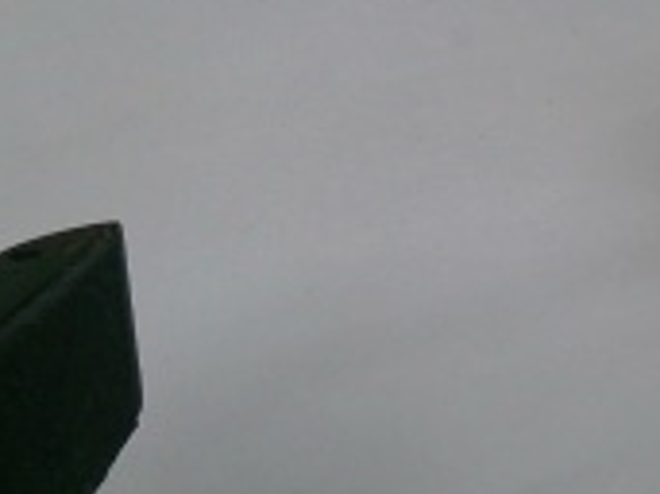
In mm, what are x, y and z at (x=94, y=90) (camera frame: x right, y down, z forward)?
(-61, -42, 235)

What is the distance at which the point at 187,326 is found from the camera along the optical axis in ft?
0.636

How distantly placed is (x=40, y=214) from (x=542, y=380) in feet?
0.409

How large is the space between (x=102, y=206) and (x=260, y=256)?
4.0 centimetres

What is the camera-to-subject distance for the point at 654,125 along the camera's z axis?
0.253m

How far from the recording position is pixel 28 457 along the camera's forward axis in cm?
7.9

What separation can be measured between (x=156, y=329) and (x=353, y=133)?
0.080 metres

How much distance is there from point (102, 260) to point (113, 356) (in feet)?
0.034

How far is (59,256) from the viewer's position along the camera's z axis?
0.089 meters

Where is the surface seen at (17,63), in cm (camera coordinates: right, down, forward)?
(-8.2, -4.9, 23.8)

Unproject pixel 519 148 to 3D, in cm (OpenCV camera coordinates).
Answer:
(5.6, -2.9, 24.0)

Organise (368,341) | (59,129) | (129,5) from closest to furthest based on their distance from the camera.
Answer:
(368,341)
(59,129)
(129,5)

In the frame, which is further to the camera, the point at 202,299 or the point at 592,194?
the point at 592,194

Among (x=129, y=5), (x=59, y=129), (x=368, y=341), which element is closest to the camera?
(x=368, y=341)

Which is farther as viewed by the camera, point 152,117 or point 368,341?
point 152,117

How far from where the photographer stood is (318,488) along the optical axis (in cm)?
17.4

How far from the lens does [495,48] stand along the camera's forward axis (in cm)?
26.7

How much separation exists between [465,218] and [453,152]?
0.95 inches

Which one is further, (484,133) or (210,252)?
(484,133)

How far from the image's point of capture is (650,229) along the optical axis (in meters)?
0.226

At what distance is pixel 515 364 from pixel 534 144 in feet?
0.251

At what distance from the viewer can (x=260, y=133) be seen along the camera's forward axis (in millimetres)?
232

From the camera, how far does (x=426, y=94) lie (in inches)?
9.82
